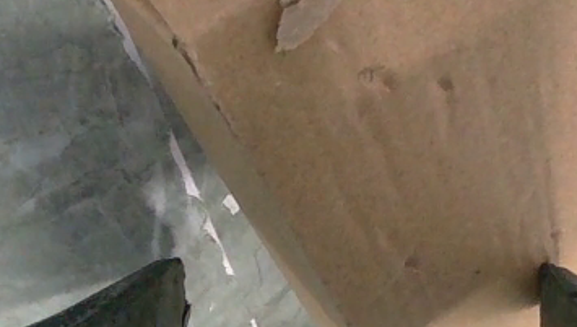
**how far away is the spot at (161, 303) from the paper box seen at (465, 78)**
7.2 cm

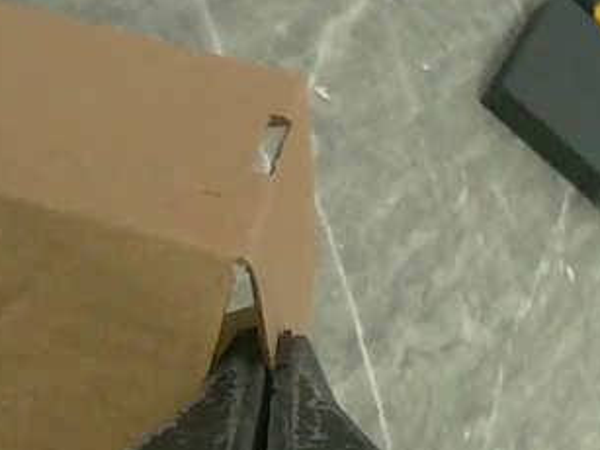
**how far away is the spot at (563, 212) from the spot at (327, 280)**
17.7 cm

